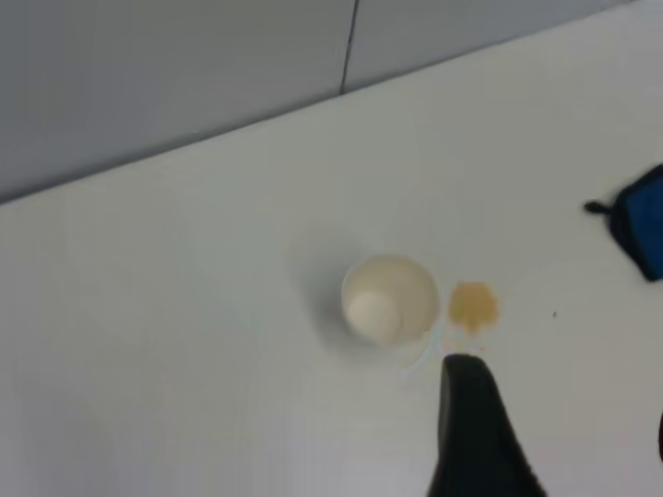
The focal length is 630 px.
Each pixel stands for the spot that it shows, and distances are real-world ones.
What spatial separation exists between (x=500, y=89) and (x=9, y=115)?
0.556m

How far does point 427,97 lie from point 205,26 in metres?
0.303

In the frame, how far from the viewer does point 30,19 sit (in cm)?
50.6

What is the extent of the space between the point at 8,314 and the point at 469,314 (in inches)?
18.49

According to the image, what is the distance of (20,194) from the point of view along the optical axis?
69.5 centimetres

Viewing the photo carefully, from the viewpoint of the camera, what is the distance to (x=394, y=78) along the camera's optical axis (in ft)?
2.617

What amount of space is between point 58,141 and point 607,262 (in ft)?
2.003

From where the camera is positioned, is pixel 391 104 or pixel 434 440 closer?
pixel 434 440

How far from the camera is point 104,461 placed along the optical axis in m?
0.593

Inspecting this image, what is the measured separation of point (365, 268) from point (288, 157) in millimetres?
167

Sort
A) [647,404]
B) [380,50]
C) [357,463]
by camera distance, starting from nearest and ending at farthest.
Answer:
[357,463] → [647,404] → [380,50]

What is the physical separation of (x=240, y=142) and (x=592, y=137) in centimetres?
43.3

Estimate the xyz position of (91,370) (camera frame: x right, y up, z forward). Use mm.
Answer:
(-239, -111, 620)

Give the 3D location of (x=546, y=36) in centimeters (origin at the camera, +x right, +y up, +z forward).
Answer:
(27.3, 28.9, 84.0)

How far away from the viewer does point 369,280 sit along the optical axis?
672mm

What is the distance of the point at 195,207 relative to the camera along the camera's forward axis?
2.265 feet

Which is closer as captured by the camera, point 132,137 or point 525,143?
point 132,137

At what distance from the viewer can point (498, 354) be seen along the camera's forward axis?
676 mm

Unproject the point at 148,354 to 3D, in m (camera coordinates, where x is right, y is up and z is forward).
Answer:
(-0.188, -0.098, 0.630)

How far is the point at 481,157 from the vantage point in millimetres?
764

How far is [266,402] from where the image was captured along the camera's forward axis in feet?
2.053

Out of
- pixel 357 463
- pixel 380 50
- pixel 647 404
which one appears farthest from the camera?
pixel 380 50

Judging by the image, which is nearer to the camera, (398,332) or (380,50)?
(398,332)
